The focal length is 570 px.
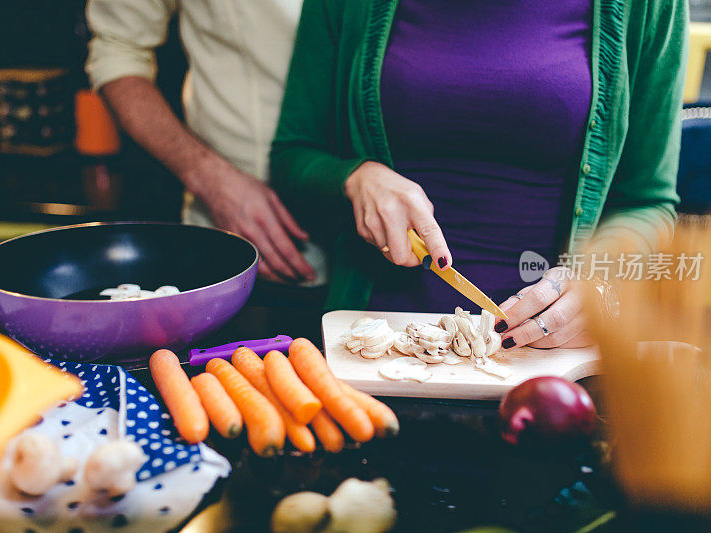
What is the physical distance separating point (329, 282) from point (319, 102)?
0.44m

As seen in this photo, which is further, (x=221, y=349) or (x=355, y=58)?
(x=355, y=58)

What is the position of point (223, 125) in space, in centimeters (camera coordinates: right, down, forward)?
(-32, -34, 136)

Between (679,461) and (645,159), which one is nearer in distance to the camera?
(679,461)

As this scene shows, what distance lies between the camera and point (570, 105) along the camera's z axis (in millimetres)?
1068

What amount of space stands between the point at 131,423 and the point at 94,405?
0.23 ft

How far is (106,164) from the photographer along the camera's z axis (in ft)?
7.07

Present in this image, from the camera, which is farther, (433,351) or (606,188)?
(606,188)

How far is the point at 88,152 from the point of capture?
2191 millimetres

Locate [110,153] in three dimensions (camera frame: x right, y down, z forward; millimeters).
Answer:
(-959, -442, 2207)

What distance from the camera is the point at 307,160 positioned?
116 cm

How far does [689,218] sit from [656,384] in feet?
3.27

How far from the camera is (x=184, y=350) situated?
0.85 meters

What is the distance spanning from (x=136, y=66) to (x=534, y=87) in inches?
37.2

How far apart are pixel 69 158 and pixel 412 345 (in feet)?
6.01

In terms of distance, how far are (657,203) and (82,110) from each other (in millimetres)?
1975

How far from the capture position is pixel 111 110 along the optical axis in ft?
4.69

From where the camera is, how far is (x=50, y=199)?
5.77 ft

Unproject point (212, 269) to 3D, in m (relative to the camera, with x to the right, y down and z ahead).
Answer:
(-0.25, 0.01, 1.00)

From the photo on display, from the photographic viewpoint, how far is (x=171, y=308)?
2.49 feet

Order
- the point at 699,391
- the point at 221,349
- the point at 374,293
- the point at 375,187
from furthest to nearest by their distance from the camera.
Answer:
1. the point at 374,293
2. the point at 375,187
3. the point at 221,349
4. the point at 699,391

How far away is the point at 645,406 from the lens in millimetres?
506

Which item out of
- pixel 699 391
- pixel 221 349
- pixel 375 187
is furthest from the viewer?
pixel 375 187
